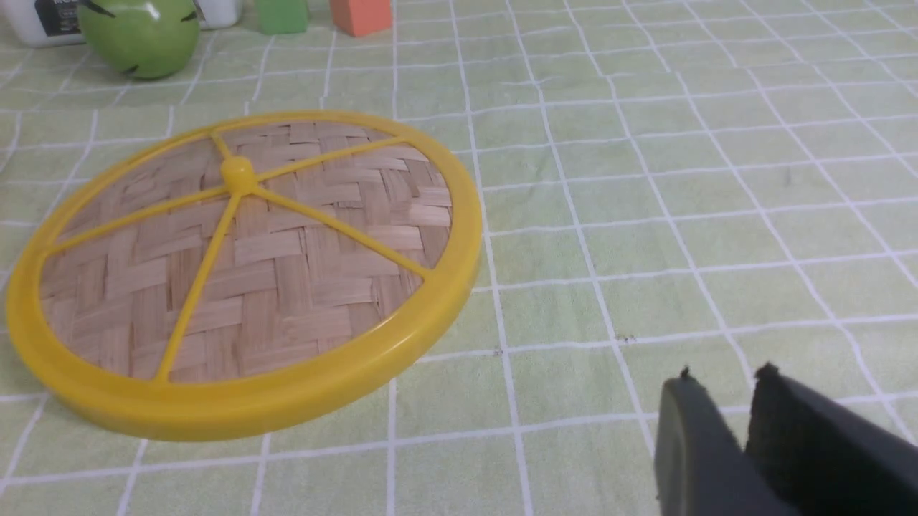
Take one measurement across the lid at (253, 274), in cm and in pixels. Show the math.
Real size: about 21.1 cm
Opposite edges: (12, 337), (481, 216)
Size in the image = sqrt((481 - 12)^2 + (337 - 216)^2) = 484 px
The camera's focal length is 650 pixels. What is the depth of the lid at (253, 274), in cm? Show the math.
Depth = focal length * real size / size in the image = 650 * 21.1 / 484 = 28.3 cm
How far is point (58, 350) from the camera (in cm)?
26.4
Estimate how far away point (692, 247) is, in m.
0.322
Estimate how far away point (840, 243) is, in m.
0.320
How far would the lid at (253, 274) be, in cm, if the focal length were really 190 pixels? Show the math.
Depth = focal length * real size / size in the image = 190 * 21.1 / 484 = 8.3 cm
